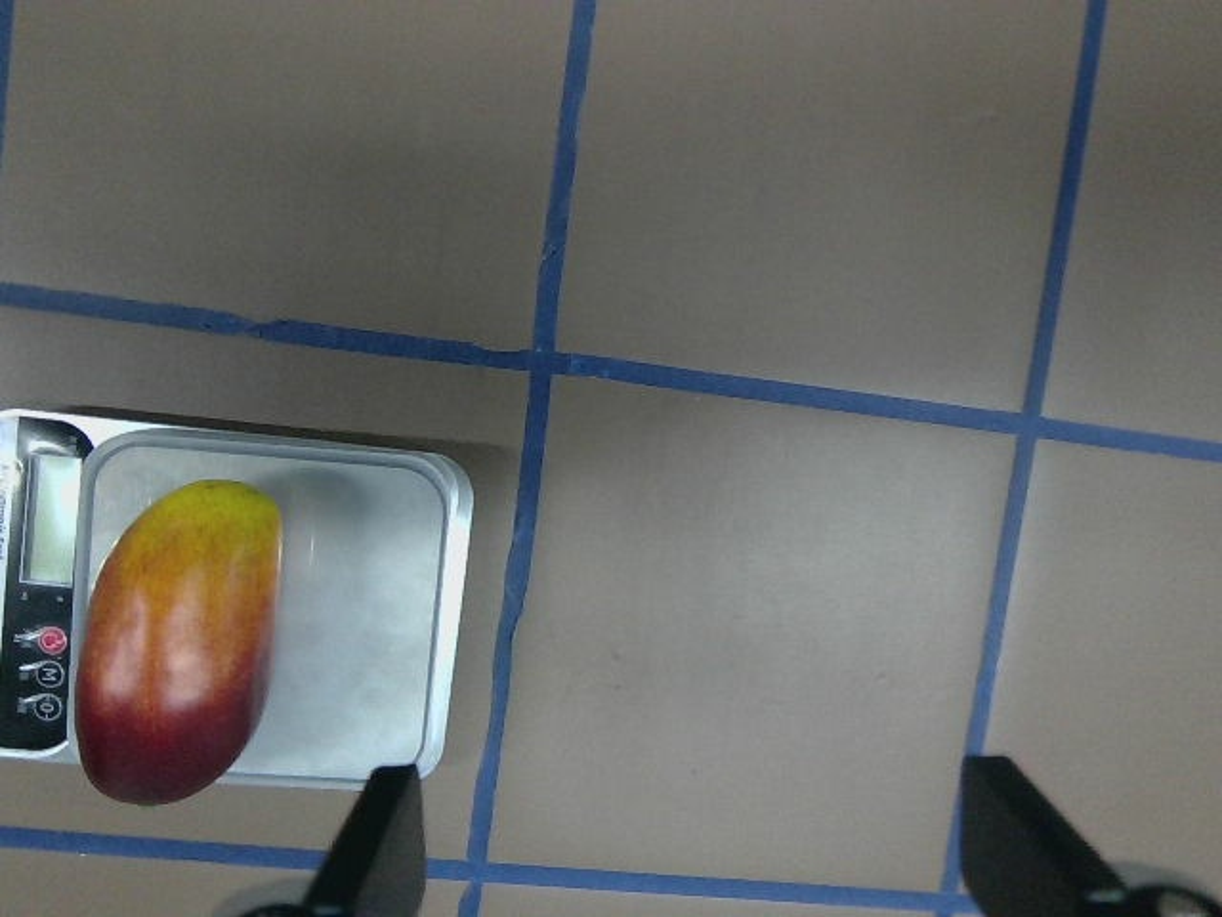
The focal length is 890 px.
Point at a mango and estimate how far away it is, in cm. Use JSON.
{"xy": [176, 654], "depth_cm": 29.5}
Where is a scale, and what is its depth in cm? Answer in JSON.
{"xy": [375, 516], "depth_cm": 36.6}
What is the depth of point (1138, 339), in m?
0.43
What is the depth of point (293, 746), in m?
0.37
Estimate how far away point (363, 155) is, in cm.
39.0
